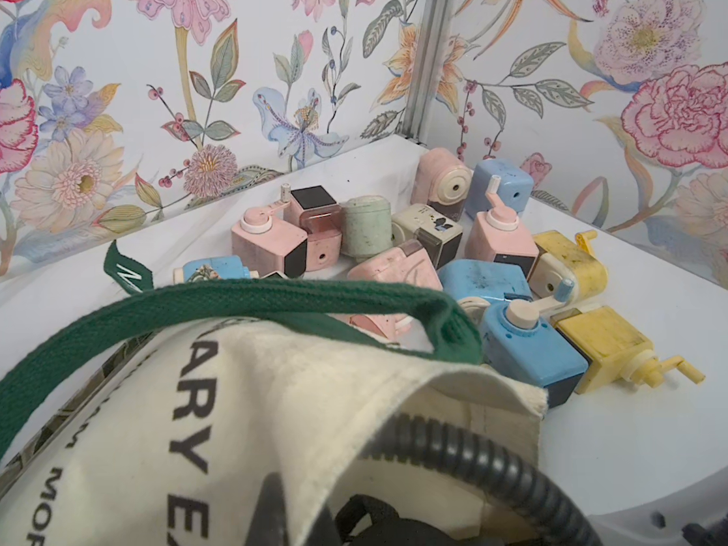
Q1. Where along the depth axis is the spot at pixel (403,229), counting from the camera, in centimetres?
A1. 55.1 centimetres

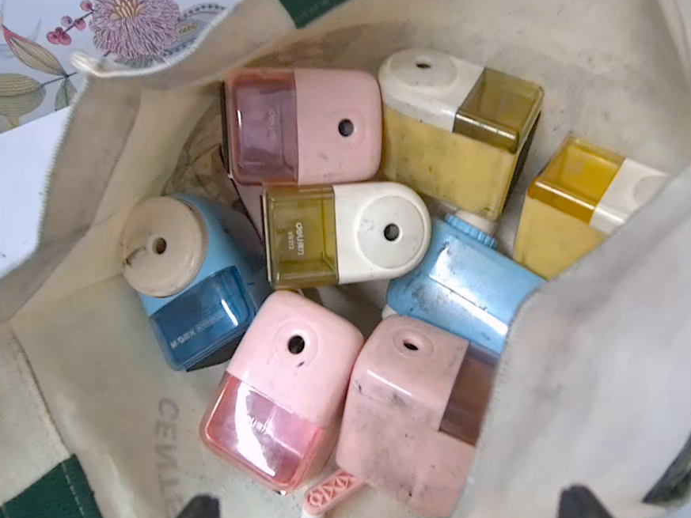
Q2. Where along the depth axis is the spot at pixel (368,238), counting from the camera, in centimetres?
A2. 26.5 centimetres

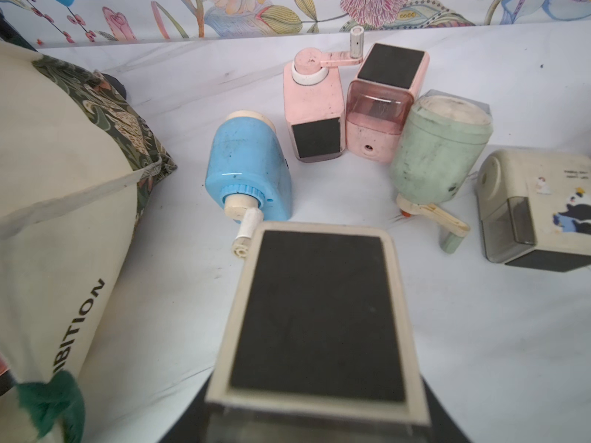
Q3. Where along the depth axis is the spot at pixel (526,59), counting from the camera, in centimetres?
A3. 26.6 centimetres

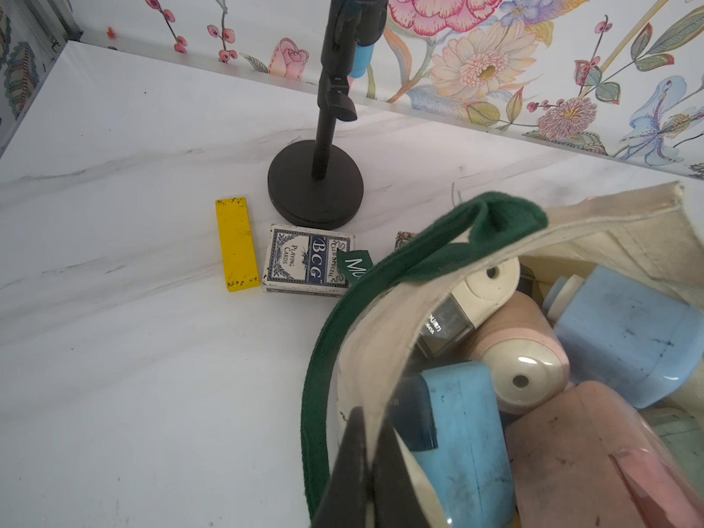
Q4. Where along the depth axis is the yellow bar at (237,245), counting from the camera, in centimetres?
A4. 30.4 centimetres

